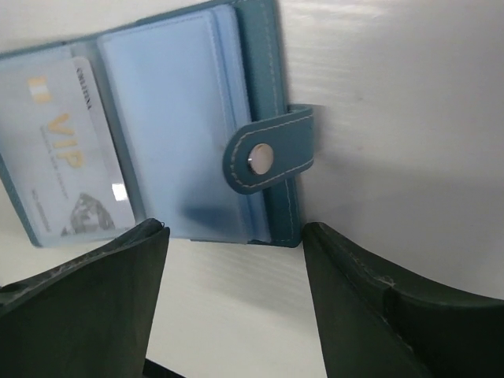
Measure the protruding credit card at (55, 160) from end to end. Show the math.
Real size ≈ 9.5 cm
Edges: (28, 64), (78, 240)
Size in pixels = √((78 − 28)² + (240 − 64)²) = 183 px
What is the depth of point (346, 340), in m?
0.096
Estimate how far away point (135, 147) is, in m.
0.155
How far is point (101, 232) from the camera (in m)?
0.186
